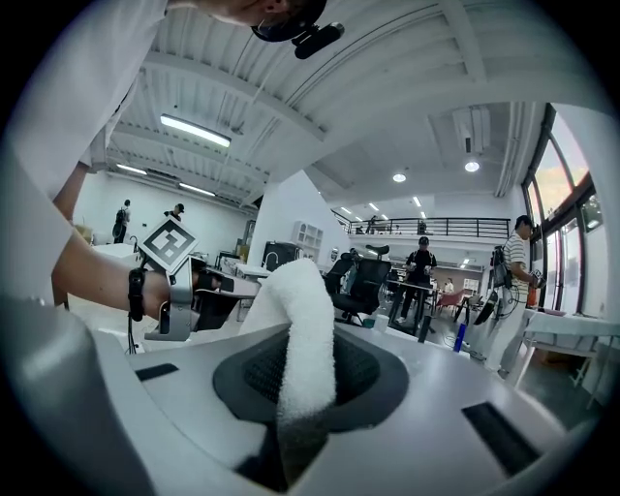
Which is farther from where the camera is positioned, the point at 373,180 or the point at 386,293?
the point at 373,180

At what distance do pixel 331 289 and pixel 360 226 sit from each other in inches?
283.45

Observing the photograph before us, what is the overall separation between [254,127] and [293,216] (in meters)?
2.616

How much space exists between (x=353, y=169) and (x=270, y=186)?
5.327 meters

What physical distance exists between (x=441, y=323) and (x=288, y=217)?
5.052m

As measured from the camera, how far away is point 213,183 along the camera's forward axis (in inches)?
159.01

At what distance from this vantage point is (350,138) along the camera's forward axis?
1610mm

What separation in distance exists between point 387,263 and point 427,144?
18.442 ft

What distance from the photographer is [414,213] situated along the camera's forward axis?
21.359 ft

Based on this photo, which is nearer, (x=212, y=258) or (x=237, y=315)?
(x=237, y=315)

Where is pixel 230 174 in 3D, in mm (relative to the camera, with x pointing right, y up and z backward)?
(-2412, 2108, -3643)

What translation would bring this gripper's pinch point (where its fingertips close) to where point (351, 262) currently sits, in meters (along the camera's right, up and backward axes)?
(0.603, -0.178, -2.130)

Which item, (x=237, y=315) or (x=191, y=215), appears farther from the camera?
(x=191, y=215)

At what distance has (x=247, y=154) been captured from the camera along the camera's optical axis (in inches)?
102.16

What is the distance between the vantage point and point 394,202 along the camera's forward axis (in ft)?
23.420

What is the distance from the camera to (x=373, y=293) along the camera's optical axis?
5.458 feet

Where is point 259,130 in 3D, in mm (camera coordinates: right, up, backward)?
(-875, 1898, -1906)

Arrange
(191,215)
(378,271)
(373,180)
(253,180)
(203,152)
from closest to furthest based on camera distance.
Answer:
(378,271), (203,152), (253,180), (191,215), (373,180)

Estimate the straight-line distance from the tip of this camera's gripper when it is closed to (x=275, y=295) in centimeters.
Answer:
2.7

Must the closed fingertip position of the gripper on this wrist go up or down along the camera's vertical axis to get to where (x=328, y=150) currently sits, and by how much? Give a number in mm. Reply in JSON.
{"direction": "up", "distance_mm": 1487}

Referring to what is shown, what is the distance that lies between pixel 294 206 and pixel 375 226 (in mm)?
5348

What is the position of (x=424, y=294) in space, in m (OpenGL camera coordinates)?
(1.844, -0.772, -2.003)

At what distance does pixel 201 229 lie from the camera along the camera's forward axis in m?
4.957

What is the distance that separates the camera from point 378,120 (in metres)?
1.251

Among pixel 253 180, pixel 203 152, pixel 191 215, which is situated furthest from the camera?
pixel 191 215

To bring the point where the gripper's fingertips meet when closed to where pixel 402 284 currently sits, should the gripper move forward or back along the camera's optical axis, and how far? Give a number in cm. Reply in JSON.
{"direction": "forward", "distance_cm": 179.7}

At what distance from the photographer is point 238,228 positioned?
5891mm
